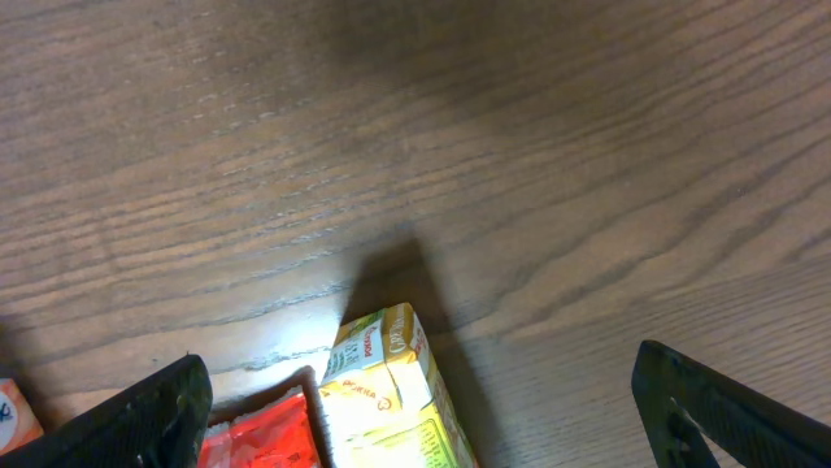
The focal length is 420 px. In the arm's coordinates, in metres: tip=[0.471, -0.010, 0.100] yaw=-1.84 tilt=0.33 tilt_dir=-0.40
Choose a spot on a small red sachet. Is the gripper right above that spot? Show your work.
Small red sachet: at (266, 440)
Where the gripper would land: (402, 283)
Error right in the picture ≈ -0.062 m
Error up in the picture ≈ -0.069 m
Picture right, in the arm's axes = (cos(yaw), sin(yaw)) = (cos(-1.84), sin(-1.84)) = (-0.266, -0.964)
Picture up, in the arm's axes = (-sin(yaw), cos(yaw)) = (0.964, -0.266)
Move = error right × picture right + error up × picture up = -0.062 × (-0.266, -0.964) + (-0.069) × (0.964, -0.266) = (-0.050, 0.078) m
Goal = tip + move = (0.471, -0.010) + (-0.050, 0.078) = (0.421, 0.068) m
Distance to move = √((-0.050)² + 0.078²) = 0.093 m
Lined up (within 0.02 m)? 0.093 ≥ 0.02, so no
